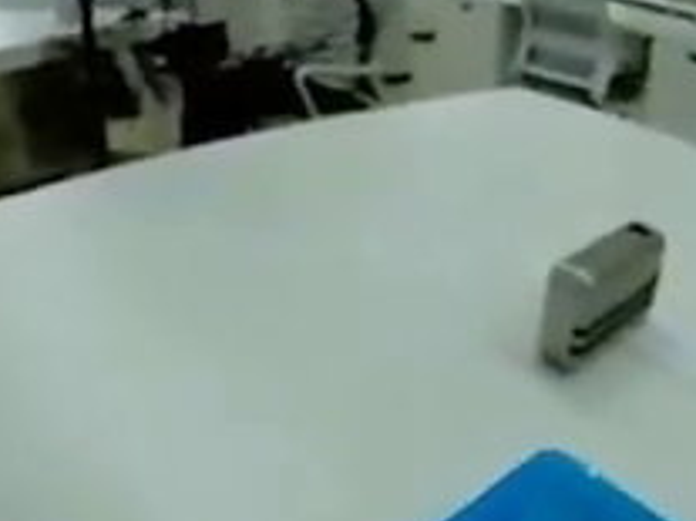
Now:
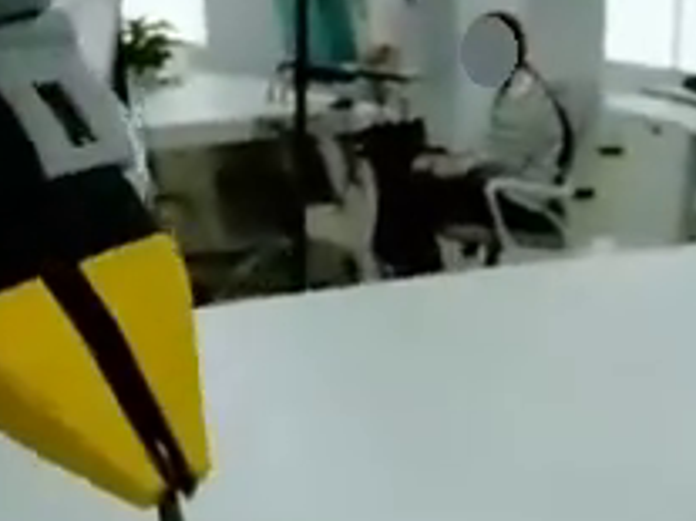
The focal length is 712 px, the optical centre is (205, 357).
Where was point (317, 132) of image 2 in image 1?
[111, 46]
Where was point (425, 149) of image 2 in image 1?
[230, 52]
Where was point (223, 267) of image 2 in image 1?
hidden
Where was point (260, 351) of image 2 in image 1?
[20, 237]
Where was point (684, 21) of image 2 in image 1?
out of view
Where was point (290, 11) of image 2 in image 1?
out of view
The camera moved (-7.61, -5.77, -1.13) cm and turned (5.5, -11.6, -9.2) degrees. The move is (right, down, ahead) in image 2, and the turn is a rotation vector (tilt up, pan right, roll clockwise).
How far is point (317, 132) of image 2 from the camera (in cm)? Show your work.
Match in image 1: (111, 46)
Lens distortion: too large to triangulate
Estimated depth ≈ 208.8 cm
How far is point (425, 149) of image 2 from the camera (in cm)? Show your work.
Match in image 1: (230, 52)
Lens distortion: too large to triangulate
Estimated depth ≈ 220.6 cm
